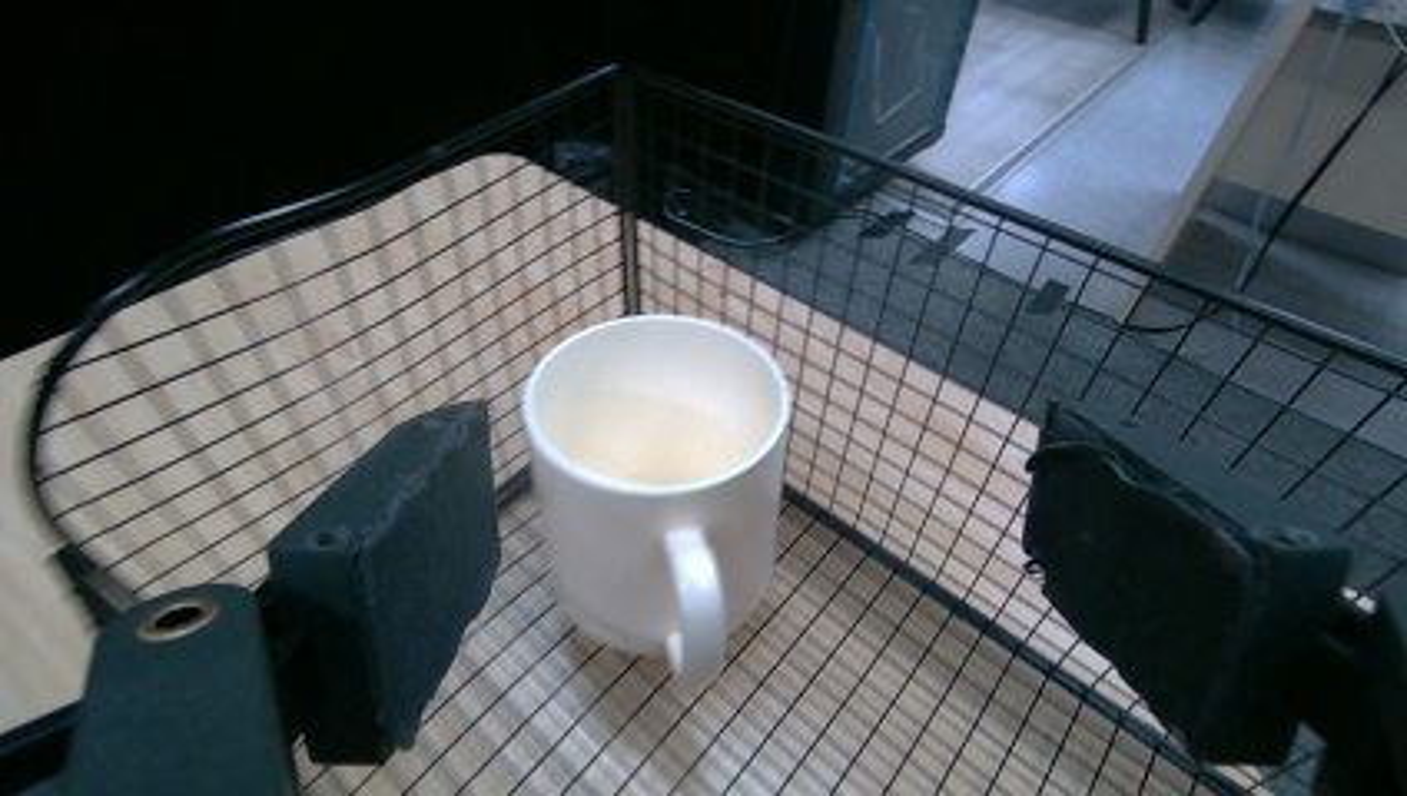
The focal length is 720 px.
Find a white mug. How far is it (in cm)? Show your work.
Position in the image: (658, 396)
Edge pixels: (657, 316), (657, 651)
Size in pixels = 651 − 316 = 335 px
Real size ≈ 11.1 cm
Depth = focal length × real size / size in pixels = 720 × 11.1 / 335 = 23.9 cm
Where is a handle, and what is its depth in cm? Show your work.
Position in the image: (695, 645)
Edge pixels: (693, 528), (698, 684)
Size in pixels = √((698 − 693)² + (684 − 528)²) = 156 px
Real size ≈ 4.2 cm
Depth = focal length × real size / size in pixels = 720 × 4.2 / 156 = 19.4 cm
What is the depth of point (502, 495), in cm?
30.8
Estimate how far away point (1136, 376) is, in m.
1.252
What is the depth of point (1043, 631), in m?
0.271
